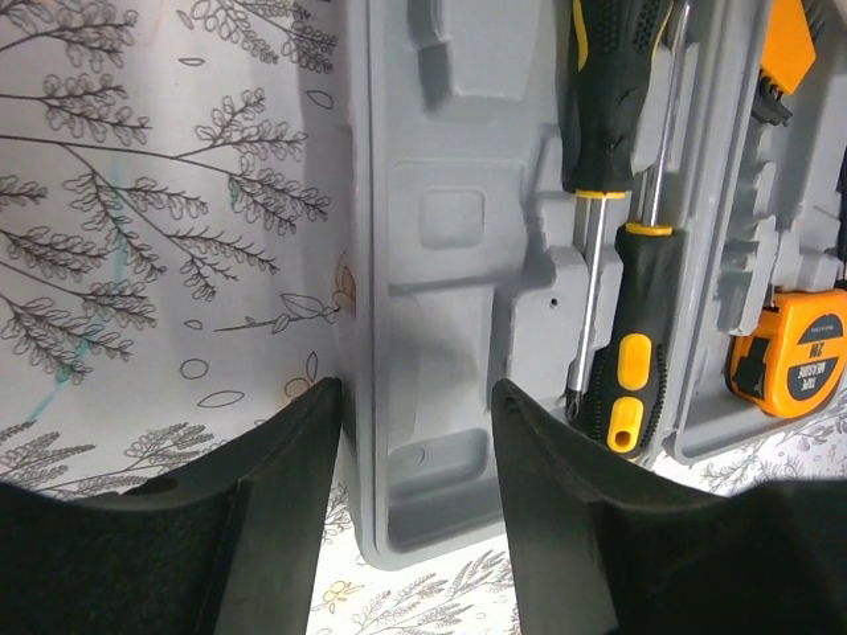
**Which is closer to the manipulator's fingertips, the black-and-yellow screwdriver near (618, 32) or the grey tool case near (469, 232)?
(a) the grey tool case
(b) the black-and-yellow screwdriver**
(a)

